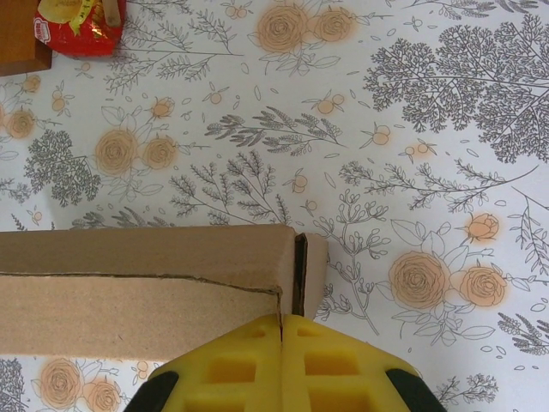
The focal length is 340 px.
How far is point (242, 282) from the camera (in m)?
0.093
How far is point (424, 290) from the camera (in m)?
0.228
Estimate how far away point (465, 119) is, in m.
0.236
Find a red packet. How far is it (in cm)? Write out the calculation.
Position in the image: (73, 27)
Endpoints: (34, 28), (122, 28)
Size in pixels = 122 − 34 = 88 px
True size ≈ 7.3 cm
Depth = focal length × true size ÷ size in pixels = 340 × 7.3 ÷ 88 = 28.2 cm
